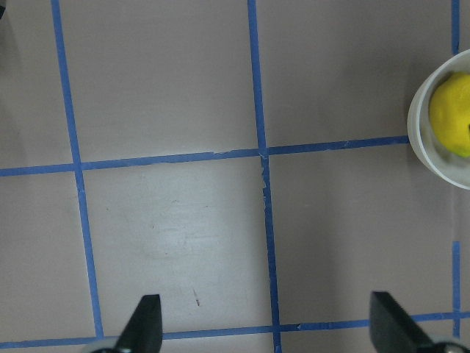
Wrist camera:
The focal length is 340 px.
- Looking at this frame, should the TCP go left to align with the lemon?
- No.
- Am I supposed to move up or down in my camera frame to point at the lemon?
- Up.
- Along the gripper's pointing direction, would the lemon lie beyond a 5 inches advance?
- Yes.
